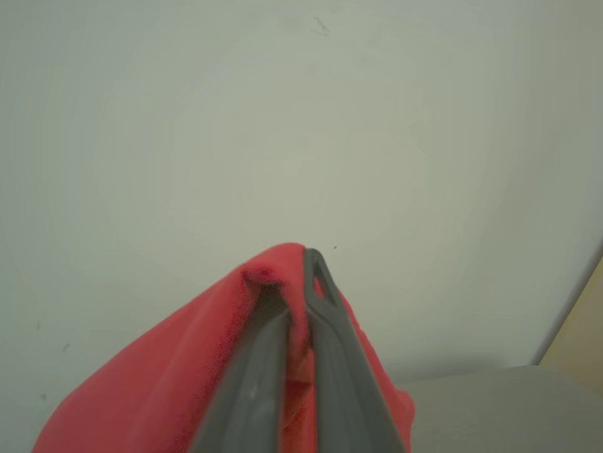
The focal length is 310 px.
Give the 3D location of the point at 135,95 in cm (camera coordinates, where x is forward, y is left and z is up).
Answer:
(33.9, 17.8, 14.1)

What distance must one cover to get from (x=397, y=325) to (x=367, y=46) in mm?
468

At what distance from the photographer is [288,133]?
0.395 meters

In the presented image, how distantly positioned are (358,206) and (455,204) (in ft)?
0.560

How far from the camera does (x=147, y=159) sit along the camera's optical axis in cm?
36.4

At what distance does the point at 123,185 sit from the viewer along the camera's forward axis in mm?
367

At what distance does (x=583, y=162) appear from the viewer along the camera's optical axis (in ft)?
1.744

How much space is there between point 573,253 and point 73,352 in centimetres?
96.5

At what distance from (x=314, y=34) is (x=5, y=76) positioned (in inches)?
12.69

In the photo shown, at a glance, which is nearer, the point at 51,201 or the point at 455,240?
the point at 51,201

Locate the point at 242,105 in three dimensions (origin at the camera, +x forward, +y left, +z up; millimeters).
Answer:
(372, 69, 142)

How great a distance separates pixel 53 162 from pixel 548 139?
706 mm

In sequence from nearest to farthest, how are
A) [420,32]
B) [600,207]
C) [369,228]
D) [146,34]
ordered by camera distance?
[146,34] → [420,32] → [369,228] → [600,207]

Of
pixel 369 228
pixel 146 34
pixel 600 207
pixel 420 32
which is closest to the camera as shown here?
pixel 146 34

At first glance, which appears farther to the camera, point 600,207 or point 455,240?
point 600,207

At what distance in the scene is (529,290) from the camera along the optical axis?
0.632 metres

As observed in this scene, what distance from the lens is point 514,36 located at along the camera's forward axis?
0.419 meters

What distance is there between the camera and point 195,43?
0.340 meters

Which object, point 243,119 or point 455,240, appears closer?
point 243,119

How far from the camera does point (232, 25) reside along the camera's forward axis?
34.5 cm

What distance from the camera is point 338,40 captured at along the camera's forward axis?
0.376 meters

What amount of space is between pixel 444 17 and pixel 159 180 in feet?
1.357

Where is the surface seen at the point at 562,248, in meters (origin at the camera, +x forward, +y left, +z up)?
(0.613, -0.560, -0.045)
